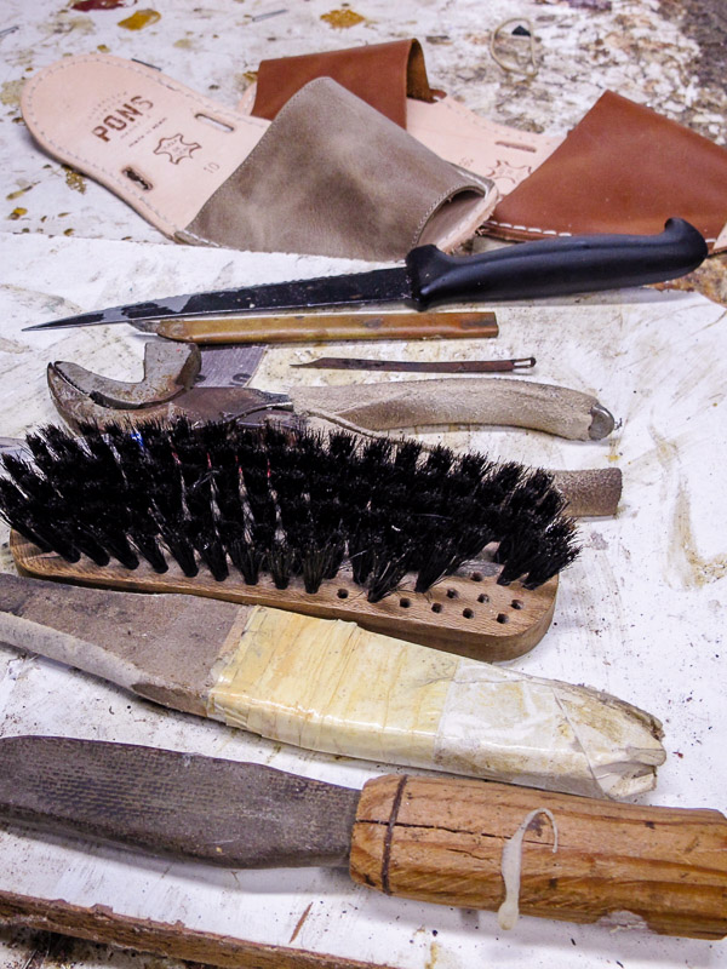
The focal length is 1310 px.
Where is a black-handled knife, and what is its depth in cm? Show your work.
Pixel: (447, 276)
Opposite edges: (40, 325), (704, 247)
Apparent size = √((704 − 40)² + (325 − 247)²) = 669 px
Physical size ≈ 27.0 cm
Depth = focal length × physical size / apparent size = 1310 × 27.0 / 669 = 52.9 cm
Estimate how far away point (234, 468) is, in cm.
44.3
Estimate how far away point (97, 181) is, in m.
0.648
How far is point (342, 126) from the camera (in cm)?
58.5
